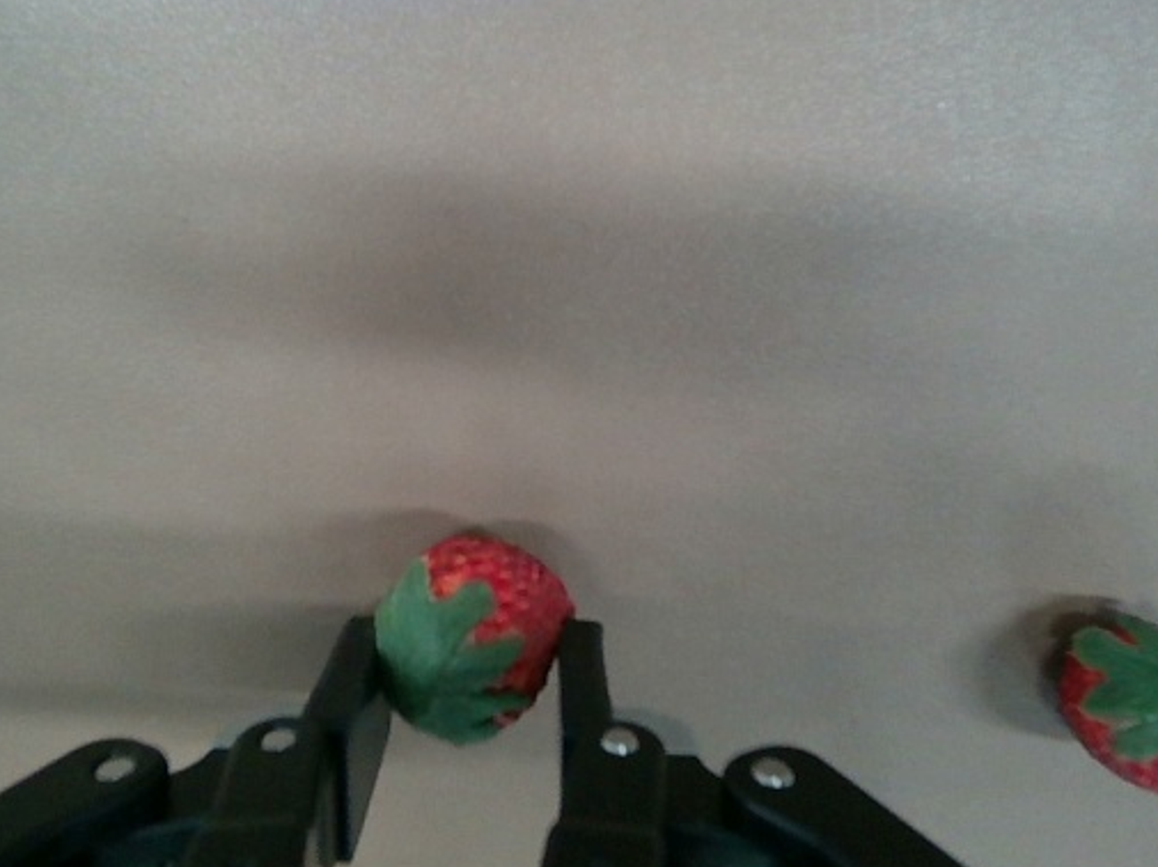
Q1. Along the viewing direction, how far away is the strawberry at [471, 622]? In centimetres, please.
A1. 13.9 centimetres

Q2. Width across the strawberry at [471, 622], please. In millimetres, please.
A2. 29 millimetres

